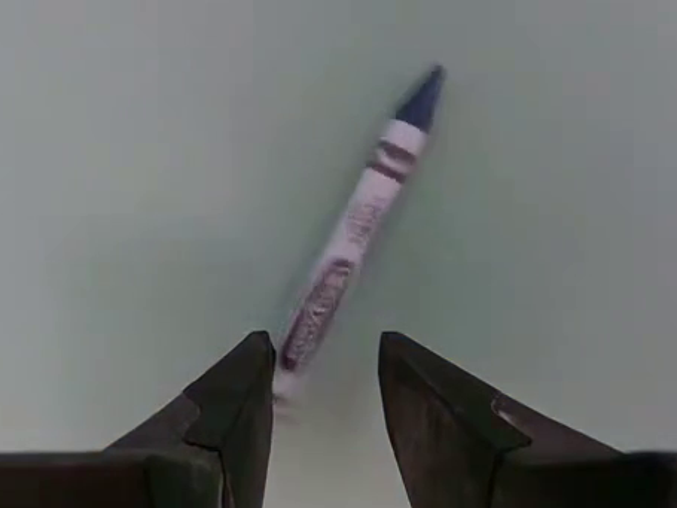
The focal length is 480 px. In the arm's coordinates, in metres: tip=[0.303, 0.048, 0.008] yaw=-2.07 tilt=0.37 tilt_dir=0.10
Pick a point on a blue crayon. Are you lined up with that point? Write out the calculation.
Blue crayon: pixel (354, 245)
Where the gripper would land: (325, 356)
Error right in the picture ≈ 0.007 m
Error up in the picture ≈ 0.024 m
Picture right, in the arm's axes = (cos(yaw), sin(yaw)) = (cos(-2.07), sin(-2.07)) = (-0.479, -0.878)
Picture up, in the arm's axes = (-sin(yaw), cos(yaw)) = (0.878, -0.479)
Move = error right × picture right + error up × picture up = 0.007 × (-0.479, -0.878) + 0.024 × (0.878, -0.479) = (0.018, -0.018) m
Target = tip + move = (0.303, 0.048) + (0.018, -0.018) = (0.321, 0.030) m
Length of the move = √(0.018² + (-0.018)²) = 0.025 m
Lined up (within 0.02 m)? 0.025 ≥ 0.02, so no
